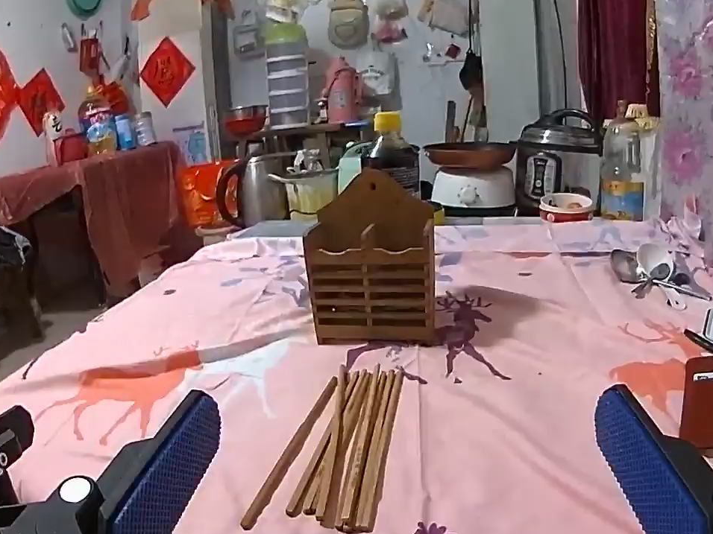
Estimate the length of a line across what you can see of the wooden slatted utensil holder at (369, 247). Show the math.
Real span ≈ 14.6 cm
Edge pixels: (305, 256), (432, 256)
Apparent span = 432 - 305 = 127 px
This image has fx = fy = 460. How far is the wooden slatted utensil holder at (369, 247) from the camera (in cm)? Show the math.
Distance = focal length · real span / apparent span = 460 · 14.6 / 127 = 52.9 cm
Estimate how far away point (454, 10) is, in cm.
240.2
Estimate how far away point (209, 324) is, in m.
0.600
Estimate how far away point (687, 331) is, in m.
0.478
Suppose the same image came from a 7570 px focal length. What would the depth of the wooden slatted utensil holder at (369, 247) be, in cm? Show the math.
Distance = focal length · real span / apparent span = 7570 · 14.6 / 127 = 870.3 cm
